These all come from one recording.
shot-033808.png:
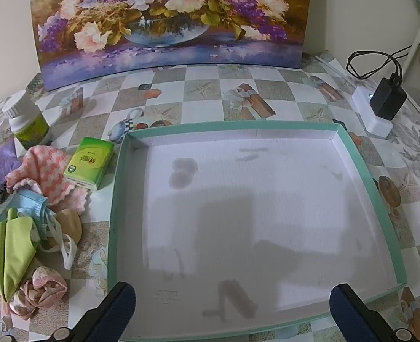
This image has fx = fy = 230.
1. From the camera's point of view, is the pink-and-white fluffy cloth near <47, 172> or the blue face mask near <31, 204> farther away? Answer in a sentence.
The more distant is the pink-and-white fluffy cloth.
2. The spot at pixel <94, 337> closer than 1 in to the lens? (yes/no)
no
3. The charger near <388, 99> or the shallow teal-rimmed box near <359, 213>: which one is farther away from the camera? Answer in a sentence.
The charger is more distant.
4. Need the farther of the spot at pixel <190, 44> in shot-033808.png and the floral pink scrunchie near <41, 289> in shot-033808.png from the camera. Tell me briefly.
The spot at pixel <190, 44> in shot-033808.png, I'd say.
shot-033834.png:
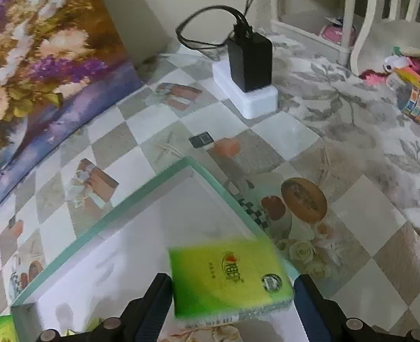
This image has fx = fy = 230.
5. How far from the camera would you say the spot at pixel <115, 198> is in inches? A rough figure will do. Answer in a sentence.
It's roughly 10 in from the lens.
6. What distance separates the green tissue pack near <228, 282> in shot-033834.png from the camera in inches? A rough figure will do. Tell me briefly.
Somewhere near 4 in.
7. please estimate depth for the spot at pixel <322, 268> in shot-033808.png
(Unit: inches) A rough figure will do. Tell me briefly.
Depth: 8 in.
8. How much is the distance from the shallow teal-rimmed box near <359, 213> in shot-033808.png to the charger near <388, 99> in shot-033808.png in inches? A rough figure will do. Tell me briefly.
9 in or so.
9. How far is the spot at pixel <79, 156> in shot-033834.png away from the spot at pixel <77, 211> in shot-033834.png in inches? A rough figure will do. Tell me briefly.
About 4 in, straight-line.
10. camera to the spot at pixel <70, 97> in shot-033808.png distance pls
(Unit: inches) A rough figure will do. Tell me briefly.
Roughly 17 in.
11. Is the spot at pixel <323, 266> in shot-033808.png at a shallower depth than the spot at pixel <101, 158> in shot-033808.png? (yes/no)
yes
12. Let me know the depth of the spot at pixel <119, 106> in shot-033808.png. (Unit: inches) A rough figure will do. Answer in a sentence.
It's 15 in away.
